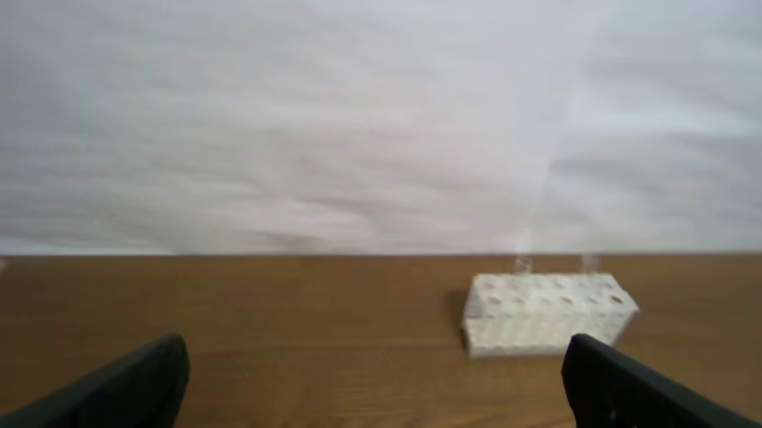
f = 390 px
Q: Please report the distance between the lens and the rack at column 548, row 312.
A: 43.4 centimeters
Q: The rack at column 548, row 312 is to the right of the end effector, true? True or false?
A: true
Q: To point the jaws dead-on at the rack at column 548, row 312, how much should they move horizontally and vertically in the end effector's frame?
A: 18.0 centimeters right and 21.8 centimeters down
